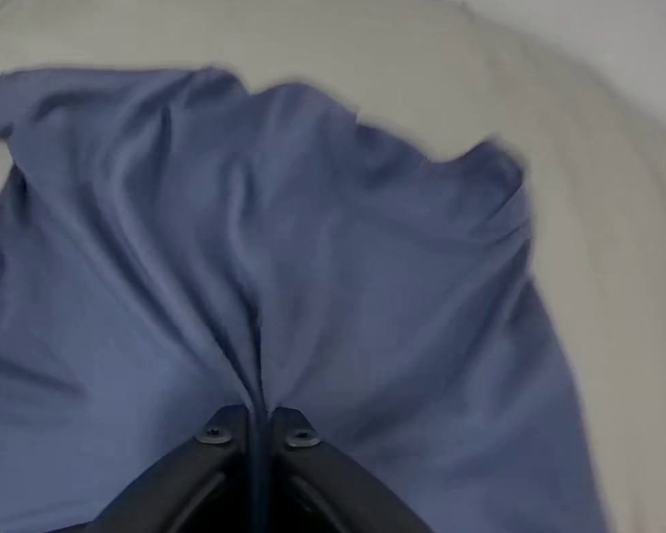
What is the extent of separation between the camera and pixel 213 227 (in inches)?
7.37

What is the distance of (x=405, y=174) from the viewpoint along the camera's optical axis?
0.247 metres

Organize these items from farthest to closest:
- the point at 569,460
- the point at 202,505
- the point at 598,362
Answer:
the point at 598,362 > the point at 569,460 > the point at 202,505

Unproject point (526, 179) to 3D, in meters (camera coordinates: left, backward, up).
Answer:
(-0.170, -0.307, 0.071)

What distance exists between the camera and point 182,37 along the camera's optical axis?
1.019ft

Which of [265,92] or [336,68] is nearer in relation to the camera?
[265,92]

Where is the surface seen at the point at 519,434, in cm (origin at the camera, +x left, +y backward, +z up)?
(-9.7, -17.2, -8.4)

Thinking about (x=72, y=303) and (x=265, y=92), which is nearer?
(x=72, y=303)

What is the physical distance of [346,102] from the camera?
0.301 m

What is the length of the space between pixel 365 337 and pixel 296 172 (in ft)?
0.339

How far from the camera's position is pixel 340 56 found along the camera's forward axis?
353 millimetres

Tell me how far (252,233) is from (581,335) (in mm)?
224

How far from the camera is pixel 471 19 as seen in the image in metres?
0.640

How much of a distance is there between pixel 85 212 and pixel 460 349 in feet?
0.661

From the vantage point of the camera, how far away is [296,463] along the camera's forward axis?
7.8 centimetres

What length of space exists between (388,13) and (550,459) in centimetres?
56.7

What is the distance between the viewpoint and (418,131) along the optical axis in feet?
0.995

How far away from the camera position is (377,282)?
0.647 ft

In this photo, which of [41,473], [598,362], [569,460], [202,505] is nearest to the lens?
[202,505]

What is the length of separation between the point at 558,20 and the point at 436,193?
3.077 ft

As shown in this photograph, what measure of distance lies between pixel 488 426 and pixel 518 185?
0.622ft

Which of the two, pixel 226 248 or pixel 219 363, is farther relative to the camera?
pixel 226 248

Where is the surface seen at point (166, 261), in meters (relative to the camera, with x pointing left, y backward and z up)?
(0.076, -0.166, 0.002)
